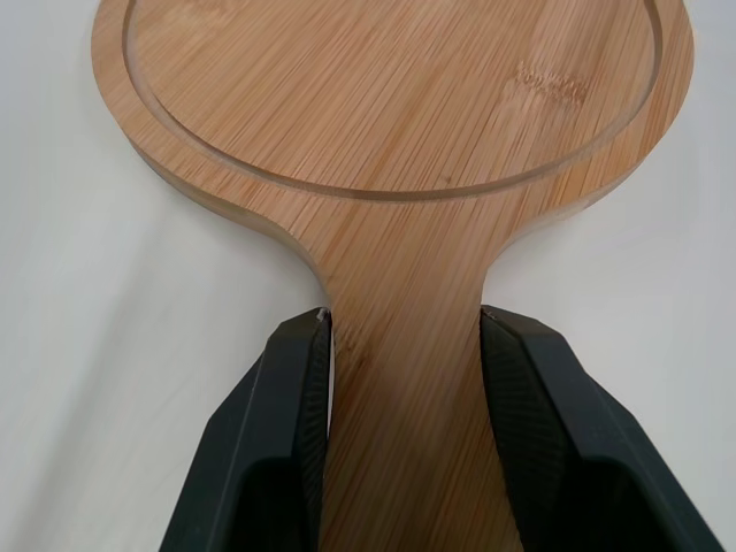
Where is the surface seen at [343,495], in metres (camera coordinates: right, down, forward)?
(-0.005, 0.040, 0.082)

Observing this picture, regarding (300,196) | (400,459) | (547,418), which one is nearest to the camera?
(547,418)

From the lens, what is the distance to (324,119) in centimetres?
12.1

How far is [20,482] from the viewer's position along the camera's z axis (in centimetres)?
9.7

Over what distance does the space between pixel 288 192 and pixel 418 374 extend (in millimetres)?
53

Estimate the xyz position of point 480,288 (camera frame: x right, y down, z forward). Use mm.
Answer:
(24, 2, 98)

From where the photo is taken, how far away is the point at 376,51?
13.2 centimetres

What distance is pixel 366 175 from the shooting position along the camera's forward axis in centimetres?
11.2

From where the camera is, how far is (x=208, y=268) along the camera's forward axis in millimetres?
123

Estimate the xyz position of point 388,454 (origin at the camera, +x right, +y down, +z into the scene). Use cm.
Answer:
(0.3, 3.3, 8.5)

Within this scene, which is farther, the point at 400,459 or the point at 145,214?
the point at 145,214

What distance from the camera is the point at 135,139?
11.4 centimetres

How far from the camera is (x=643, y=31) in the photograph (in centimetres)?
13.6

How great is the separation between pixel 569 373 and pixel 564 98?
9.1 centimetres

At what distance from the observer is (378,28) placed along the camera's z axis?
135 millimetres

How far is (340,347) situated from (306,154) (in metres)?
0.052

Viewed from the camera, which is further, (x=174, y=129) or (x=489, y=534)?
(x=174, y=129)

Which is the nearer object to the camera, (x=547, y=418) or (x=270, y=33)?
(x=547, y=418)

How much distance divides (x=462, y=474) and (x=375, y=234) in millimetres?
53

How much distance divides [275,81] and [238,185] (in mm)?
37

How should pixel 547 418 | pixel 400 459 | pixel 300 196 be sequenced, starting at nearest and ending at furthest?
1. pixel 547 418
2. pixel 400 459
3. pixel 300 196

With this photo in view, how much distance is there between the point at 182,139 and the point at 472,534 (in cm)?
11.2

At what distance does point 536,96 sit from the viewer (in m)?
0.126
